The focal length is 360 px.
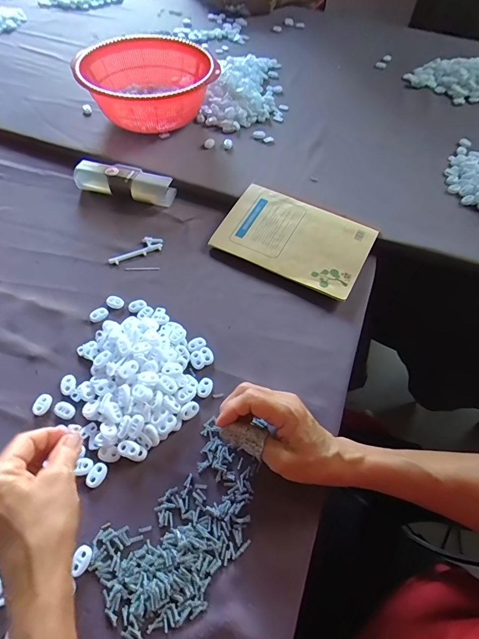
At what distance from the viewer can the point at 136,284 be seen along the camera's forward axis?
491 mm

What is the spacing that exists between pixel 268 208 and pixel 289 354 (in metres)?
0.244

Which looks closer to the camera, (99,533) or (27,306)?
(99,533)

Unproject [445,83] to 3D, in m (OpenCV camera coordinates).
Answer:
(0.485, -0.555, 0.858)

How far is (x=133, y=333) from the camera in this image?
424 mm

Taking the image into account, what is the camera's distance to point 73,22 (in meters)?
1.005

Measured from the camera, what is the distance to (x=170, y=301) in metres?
0.475

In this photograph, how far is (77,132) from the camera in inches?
26.63

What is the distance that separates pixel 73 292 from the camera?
48.3 cm

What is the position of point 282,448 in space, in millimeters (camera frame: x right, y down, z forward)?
(37, 111, 316)

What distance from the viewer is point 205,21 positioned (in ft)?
3.424

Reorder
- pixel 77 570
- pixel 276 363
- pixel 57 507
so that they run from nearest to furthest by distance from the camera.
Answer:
1. pixel 57 507
2. pixel 77 570
3. pixel 276 363

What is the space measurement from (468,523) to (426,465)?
2.68 inches

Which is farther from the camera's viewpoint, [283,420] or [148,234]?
[148,234]

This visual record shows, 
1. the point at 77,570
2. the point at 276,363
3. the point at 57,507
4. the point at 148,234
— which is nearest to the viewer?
the point at 57,507

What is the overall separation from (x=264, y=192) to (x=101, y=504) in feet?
1.537

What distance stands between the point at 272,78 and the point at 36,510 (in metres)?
0.931

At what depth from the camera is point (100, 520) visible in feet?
1.094

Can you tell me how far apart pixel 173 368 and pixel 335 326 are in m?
0.206

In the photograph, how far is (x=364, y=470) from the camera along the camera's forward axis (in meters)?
0.328

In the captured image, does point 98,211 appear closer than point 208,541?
No

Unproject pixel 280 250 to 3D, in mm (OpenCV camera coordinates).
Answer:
(57, -97, 516)

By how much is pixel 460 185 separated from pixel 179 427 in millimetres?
605
